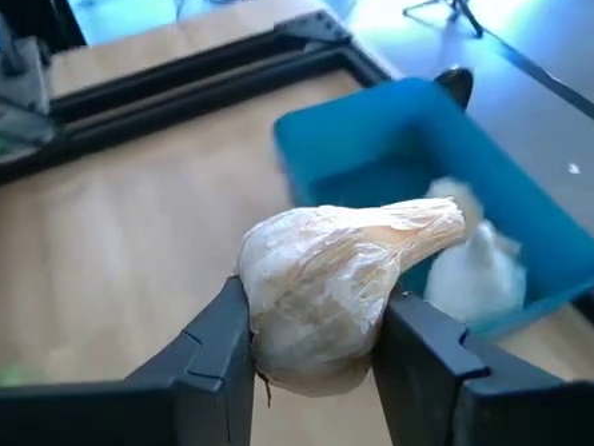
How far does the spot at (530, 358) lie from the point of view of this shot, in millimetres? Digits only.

260

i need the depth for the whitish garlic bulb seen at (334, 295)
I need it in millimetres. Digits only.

87

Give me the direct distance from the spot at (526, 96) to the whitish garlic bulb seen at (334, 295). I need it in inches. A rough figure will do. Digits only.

77

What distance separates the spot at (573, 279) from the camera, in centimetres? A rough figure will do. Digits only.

24

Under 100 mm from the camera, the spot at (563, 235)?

no

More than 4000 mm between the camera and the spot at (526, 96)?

no

